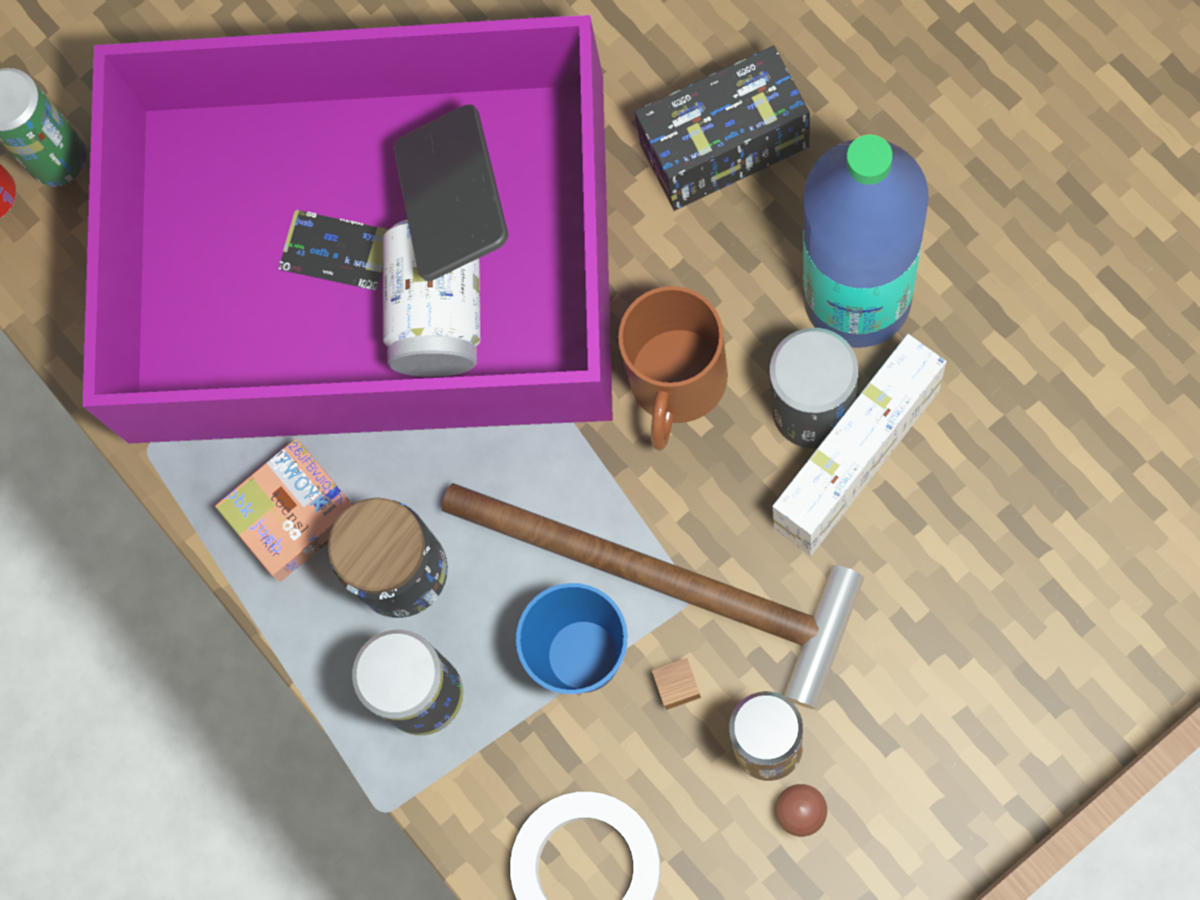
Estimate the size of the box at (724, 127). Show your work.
True size ≈ 13.3 cm
Endpoints: (649, 163), (799, 92)
Size in the image = √((799 - 649)² + (163 - 92)²) = 166 px
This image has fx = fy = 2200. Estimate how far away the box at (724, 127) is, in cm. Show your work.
Distance from the camera = focal length × true size / size in the image = 2200 × 13.3 / 166 = 176.3 cm
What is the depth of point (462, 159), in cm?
175.4
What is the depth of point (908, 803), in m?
1.689
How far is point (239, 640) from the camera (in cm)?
248.6
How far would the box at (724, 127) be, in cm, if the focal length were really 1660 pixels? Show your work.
Distance from the camera = focal length × true size / size in the image = 1660 × 13.3 / 166 = 133.0 cm
